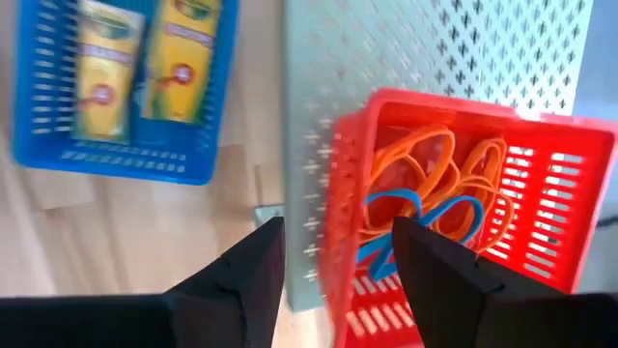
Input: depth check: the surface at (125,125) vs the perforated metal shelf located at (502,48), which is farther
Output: The perforated metal shelf located at (502,48).
